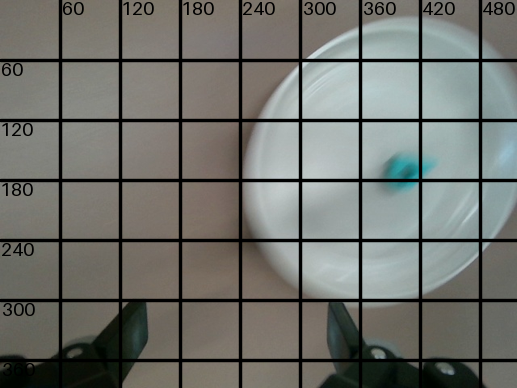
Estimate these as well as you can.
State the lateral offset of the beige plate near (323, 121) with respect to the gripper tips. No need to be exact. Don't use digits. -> Right six centimetres
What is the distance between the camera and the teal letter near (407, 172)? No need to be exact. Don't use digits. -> Twenty-four centimetres
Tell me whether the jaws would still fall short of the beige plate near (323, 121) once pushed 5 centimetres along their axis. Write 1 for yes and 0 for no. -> 1
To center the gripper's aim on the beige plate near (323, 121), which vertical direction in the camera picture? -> Up
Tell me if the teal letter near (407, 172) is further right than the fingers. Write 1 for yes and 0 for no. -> 1
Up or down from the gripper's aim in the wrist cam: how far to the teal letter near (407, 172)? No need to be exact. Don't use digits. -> Up seven centimetres
